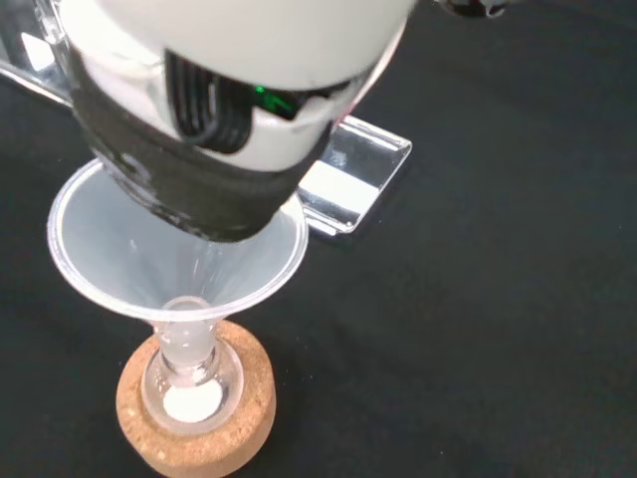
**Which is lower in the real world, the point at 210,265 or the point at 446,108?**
the point at 446,108

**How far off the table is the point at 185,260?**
10.6cm

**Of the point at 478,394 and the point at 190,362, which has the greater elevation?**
the point at 190,362

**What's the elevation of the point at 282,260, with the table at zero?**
14.4cm

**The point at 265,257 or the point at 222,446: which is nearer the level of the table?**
the point at 222,446

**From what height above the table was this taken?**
32.5cm

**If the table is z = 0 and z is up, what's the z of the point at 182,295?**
9.4cm

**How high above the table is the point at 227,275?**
11.1cm

